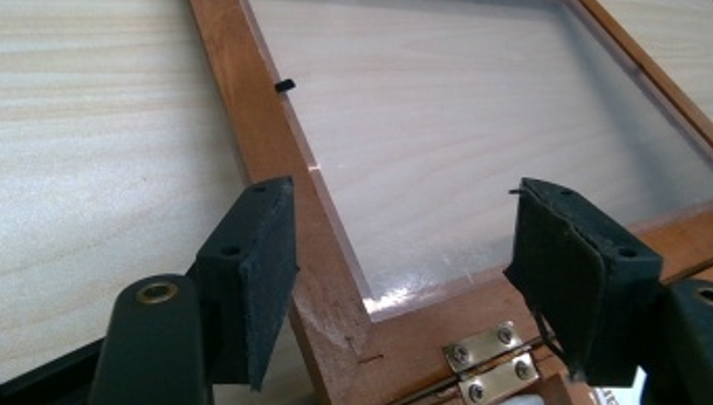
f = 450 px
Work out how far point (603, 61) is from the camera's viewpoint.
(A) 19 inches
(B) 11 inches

(B) 11 inches

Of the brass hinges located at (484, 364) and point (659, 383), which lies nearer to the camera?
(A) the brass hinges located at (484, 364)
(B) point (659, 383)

(B) point (659, 383)

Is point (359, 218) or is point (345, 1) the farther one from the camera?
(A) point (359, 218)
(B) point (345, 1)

(B) point (345, 1)

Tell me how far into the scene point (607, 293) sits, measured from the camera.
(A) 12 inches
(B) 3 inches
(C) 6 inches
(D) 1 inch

(B) 3 inches

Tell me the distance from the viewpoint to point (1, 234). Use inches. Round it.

5 inches

